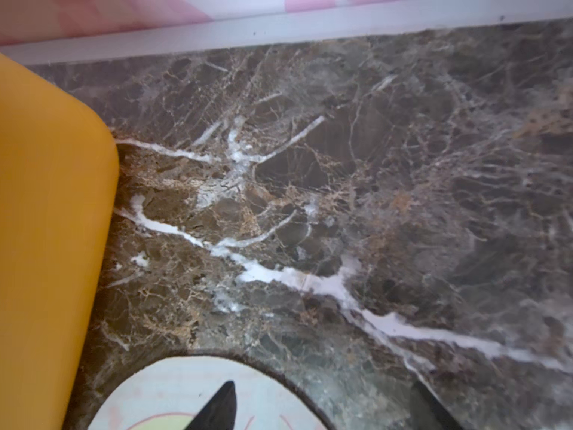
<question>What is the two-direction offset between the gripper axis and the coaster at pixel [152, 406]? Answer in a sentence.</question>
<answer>Go 10 cm to the left and 6 cm down.</answer>
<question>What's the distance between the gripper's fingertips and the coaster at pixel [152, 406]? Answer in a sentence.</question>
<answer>I'd put it at 11 cm.</answer>
